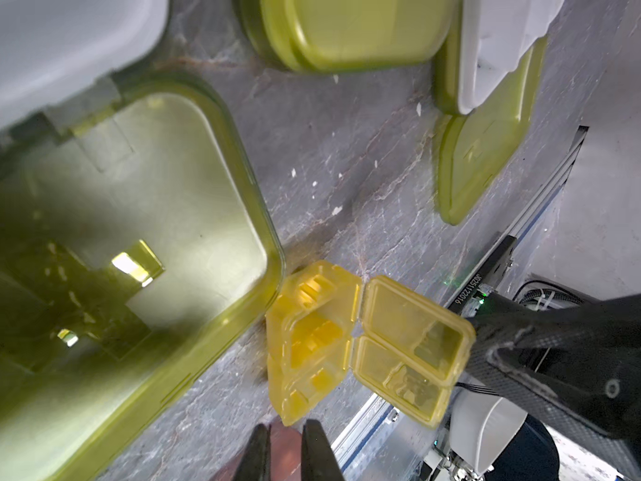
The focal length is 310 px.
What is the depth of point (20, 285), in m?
0.064
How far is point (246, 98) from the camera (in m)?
0.083
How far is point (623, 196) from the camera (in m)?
0.439
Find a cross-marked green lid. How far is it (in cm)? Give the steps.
Position in the image: (478, 140)
Opposite edges: (436, 189), (544, 48)
Span in pixels = sqrt((544 - 436)**2 + (189 - 48)**2) = 178 px
Actual span ~ 10.5 cm
Distance = focal length * actual span / span in pixels = 310 * 10.5 / 178 = 18.3 cm
